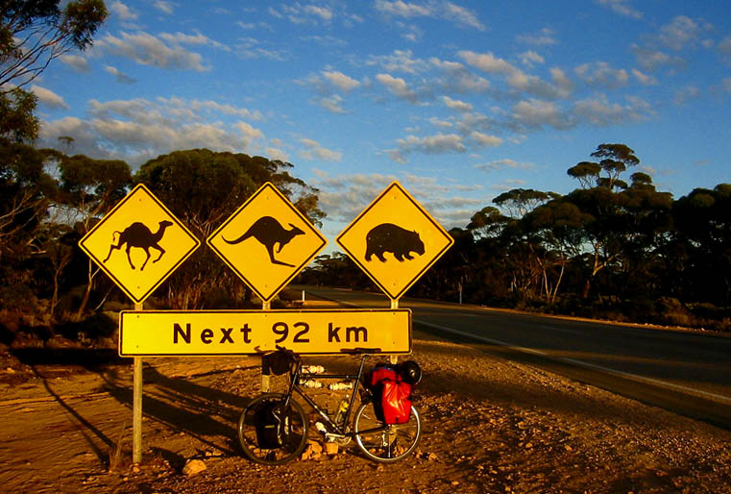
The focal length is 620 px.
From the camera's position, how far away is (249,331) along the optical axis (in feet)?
19.2

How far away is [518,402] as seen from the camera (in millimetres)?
8266

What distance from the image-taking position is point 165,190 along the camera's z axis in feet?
87.9

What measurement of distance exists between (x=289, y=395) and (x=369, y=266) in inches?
54.9

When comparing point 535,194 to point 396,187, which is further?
point 535,194

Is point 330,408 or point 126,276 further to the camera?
point 330,408

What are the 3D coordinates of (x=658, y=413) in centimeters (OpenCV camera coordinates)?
(369, 210, 784)

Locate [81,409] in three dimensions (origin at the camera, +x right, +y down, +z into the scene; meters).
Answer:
(-3.90, 2.23, 8.52)

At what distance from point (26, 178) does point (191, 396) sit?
68.6ft

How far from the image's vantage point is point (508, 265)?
2120 inches

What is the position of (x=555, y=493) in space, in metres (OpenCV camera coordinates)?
(1.46, 1.89, 4.77)

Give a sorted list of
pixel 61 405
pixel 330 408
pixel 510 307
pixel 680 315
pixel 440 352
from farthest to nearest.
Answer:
pixel 510 307, pixel 680 315, pixel 440 352, pixel 61 405, pixel 330 408

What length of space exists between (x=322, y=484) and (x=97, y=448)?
8.71 ft

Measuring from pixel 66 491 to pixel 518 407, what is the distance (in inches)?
205

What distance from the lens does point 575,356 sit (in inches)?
539

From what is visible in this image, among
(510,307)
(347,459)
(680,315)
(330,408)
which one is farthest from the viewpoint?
(510,307)

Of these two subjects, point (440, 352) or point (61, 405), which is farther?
point (440, 352)

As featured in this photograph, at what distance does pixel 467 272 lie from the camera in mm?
62344

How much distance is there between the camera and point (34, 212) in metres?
27.0

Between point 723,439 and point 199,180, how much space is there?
2351cm

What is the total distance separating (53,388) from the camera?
36.8ft

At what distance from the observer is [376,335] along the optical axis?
5.82 m

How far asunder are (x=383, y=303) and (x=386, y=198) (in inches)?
1293
